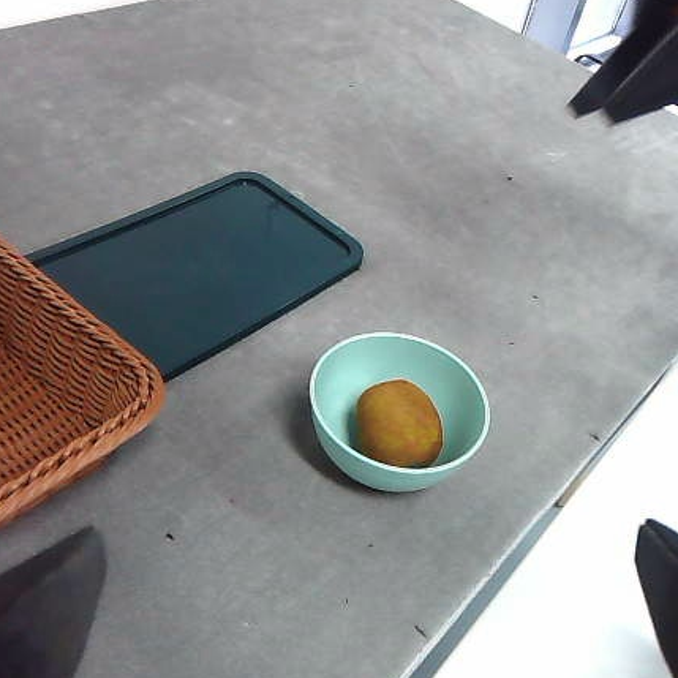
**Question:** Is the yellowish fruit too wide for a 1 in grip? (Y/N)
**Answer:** Y.

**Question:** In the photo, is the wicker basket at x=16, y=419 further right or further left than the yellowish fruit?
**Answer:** Left.

